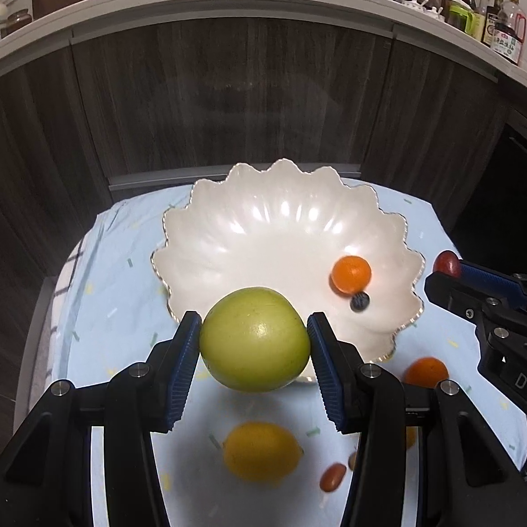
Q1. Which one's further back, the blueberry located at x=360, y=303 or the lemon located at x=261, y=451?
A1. blueberry

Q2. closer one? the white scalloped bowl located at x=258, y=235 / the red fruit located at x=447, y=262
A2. red fruit

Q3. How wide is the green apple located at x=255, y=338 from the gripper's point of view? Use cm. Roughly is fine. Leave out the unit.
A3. 4

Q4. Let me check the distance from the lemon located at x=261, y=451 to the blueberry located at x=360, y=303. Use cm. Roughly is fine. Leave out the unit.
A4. 18

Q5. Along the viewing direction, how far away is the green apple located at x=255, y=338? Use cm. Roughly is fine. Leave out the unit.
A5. 10

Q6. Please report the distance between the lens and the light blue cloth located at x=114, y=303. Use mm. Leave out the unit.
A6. 286

